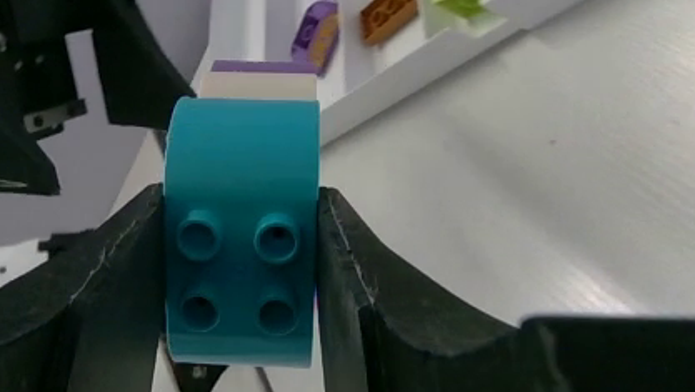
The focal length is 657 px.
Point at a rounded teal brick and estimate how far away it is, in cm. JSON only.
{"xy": [240, 286], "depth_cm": 13.5}
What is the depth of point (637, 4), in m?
0.329
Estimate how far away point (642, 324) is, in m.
0.033
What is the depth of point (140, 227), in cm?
11.4
